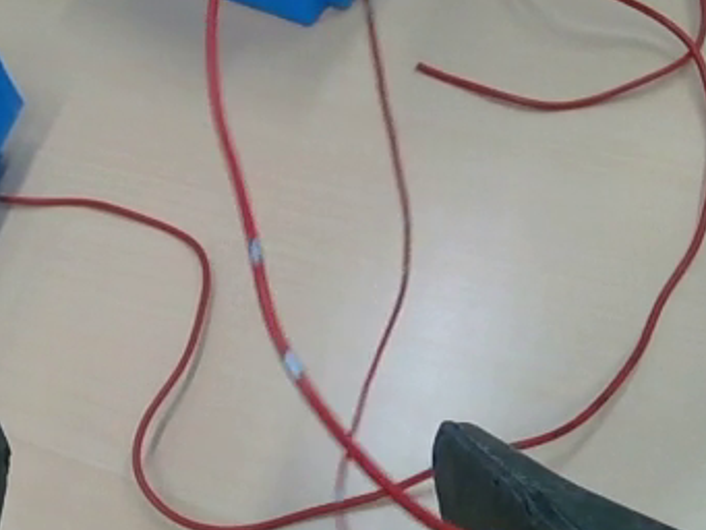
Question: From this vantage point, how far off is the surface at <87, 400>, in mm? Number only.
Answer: 324

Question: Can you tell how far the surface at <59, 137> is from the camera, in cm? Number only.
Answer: 40.0

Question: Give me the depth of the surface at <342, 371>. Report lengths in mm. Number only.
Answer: 325

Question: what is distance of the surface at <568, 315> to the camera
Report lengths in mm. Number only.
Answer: 333

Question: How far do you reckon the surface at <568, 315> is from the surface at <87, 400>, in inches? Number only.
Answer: 7.8

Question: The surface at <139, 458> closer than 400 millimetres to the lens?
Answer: yes

